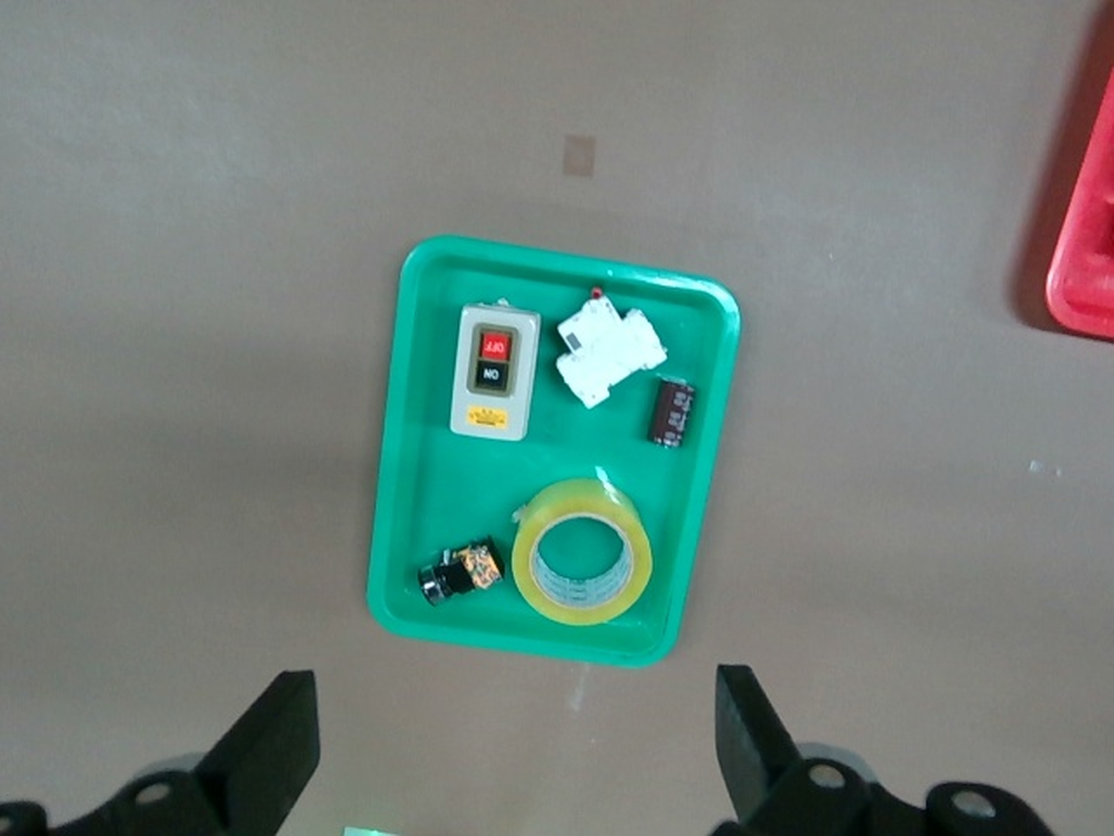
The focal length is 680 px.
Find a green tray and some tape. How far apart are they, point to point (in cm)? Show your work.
Green tray: pixel (449, 488), depth ≈ 57.3 cm
Tape: pixel (578, 601), depth ≈ 55.5 cm
Offset across the image ≈ 14.2 cm
Depth offset = 57.3 − 55.5 = 1.8 cm
Total distance = √(offset across the image² + depth offset²) = √(14.2² + 1.8²) = 14.3 cm
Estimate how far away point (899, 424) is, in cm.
56.7
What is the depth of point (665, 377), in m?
0.553
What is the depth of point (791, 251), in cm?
53.7
